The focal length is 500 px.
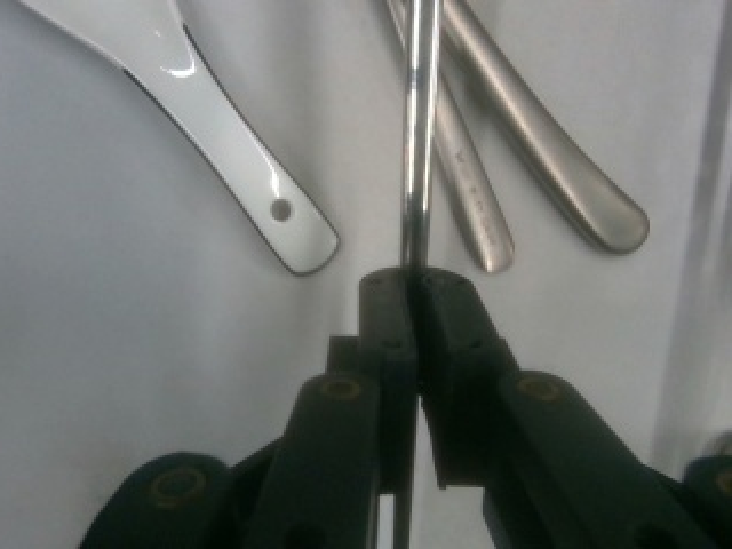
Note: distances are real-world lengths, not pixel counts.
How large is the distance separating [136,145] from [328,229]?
5.6 cm

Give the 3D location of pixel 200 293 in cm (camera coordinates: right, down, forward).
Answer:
(-4.7, 0.6, 14.1)

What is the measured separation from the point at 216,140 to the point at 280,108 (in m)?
0.023

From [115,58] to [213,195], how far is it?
0.131 ft

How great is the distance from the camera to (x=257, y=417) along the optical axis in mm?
148

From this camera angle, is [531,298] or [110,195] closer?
[110,195]

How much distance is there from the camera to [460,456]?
0.244 ft

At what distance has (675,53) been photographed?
156 millimetres

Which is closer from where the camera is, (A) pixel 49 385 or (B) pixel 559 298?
(A) pixel 49 385

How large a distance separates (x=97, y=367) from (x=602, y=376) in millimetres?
156

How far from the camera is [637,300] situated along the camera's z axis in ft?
0.537

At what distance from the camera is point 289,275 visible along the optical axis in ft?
0.474

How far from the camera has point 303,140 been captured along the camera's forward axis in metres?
0.140

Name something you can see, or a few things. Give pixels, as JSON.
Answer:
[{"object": "slim metal chopstick", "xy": [415, 126]}]

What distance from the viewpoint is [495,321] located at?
0.156m

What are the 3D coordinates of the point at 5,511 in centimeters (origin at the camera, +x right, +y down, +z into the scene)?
(-10.2, 6.7, 14.0)

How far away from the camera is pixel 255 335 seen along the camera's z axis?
145 millimetres
